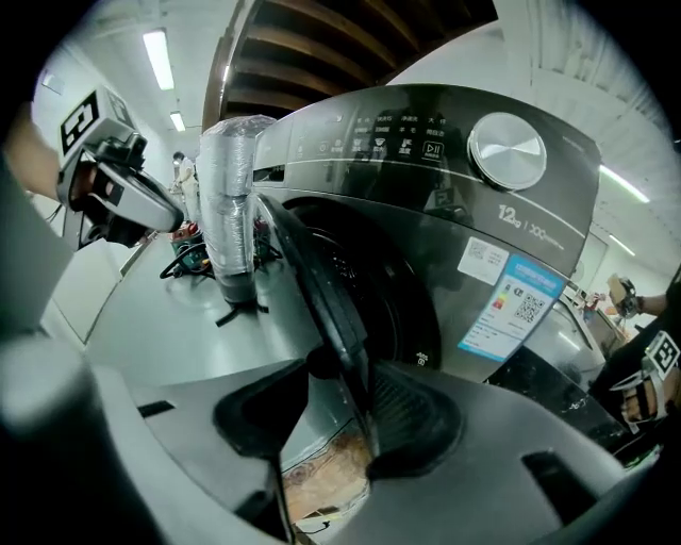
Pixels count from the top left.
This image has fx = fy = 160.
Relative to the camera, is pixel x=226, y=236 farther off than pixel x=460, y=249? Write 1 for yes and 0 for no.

1

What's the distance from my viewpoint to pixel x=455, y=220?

around 118 mm

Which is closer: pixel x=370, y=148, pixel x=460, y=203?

pixel x=460, y=203

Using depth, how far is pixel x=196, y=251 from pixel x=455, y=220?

around 1695 mm

